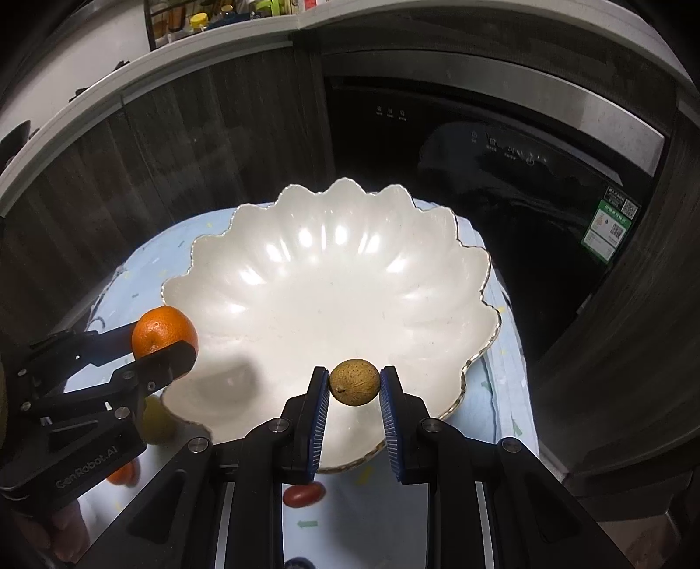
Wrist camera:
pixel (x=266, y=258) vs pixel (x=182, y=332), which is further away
pixel (x=266, y=258)
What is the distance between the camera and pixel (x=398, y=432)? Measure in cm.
7.5
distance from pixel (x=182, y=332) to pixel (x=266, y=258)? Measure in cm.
16.9
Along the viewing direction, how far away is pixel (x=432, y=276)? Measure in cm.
23.4
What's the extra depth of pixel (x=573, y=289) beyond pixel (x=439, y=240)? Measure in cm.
3.5
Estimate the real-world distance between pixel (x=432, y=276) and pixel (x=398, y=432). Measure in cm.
18.0
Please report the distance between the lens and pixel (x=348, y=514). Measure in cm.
14.5
